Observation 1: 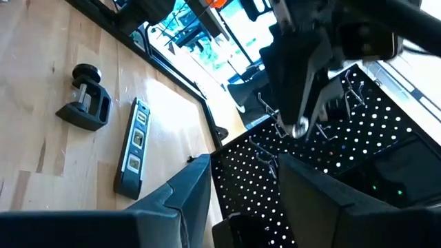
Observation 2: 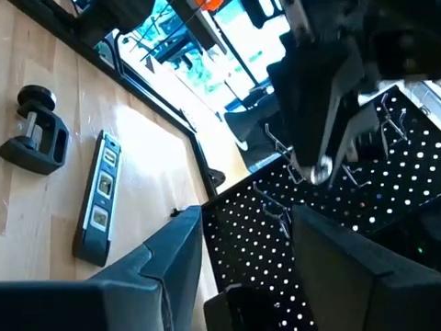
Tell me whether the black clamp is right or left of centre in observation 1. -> left
